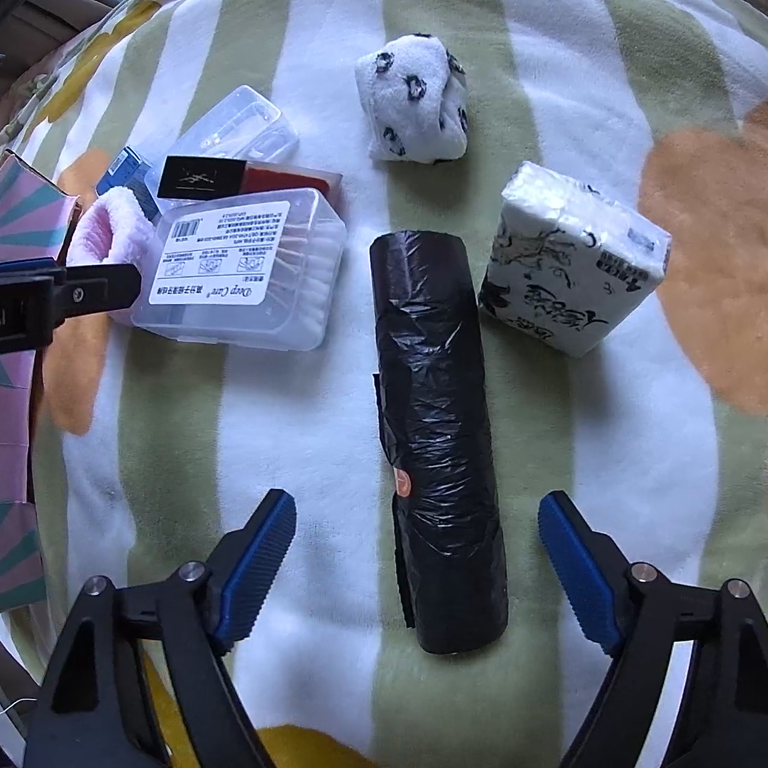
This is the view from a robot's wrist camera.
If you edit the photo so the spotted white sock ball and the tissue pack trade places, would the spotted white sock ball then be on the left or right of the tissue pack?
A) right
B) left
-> A) right
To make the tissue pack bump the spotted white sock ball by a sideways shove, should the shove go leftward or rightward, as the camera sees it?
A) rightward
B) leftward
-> B) leftward
